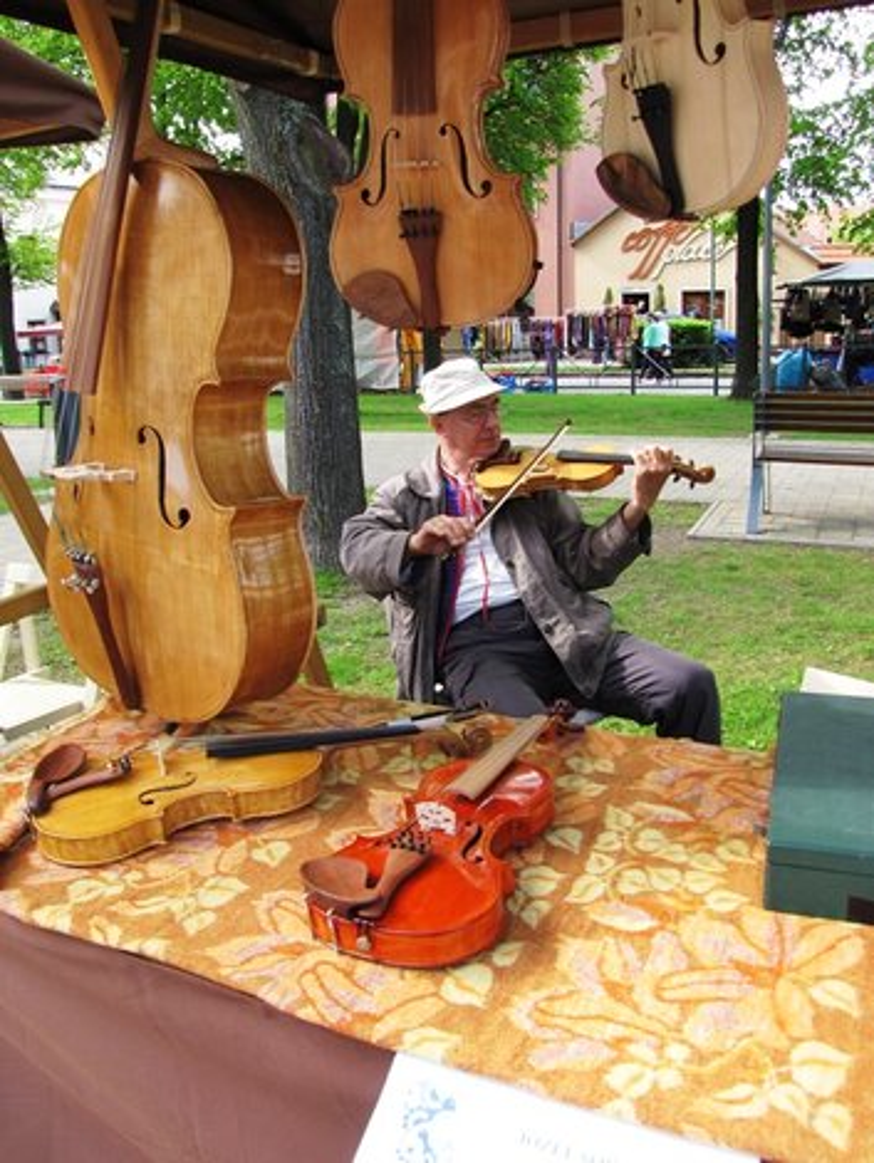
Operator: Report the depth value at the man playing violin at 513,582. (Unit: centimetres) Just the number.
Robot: 434
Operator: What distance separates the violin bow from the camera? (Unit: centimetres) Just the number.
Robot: 411
